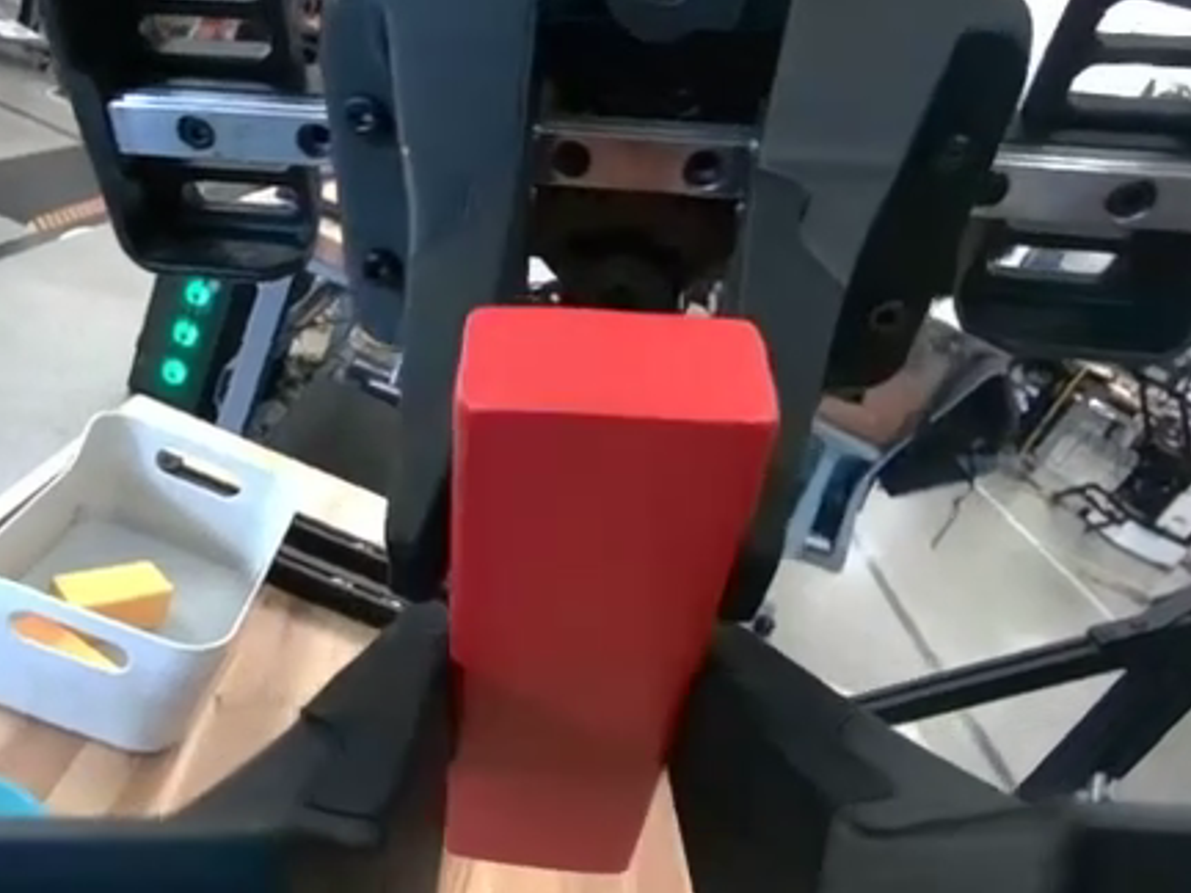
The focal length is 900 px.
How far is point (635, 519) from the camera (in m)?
0.078
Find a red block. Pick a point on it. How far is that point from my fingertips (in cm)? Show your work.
Where the fingertips would meet: pixel (557, 649), depth ~ 11.0 cm
Red block: pixel (618, 417), depth ~ 7.1 cm
Ahead = object depth - fingertip depth = 7.1 - 11.0 = -3.9 cm
Right of the fingertips ~ 0.1 cm
Down from the fingertips ~ -2.5 cm
Straight-line distance = sqrt(ahead**2 + right**2 + down**2) = sqrt((-3.9)**2 + 0.1**2 + (-2.5)**2) = 4.6 cm
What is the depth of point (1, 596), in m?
0.402
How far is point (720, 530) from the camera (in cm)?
7.8
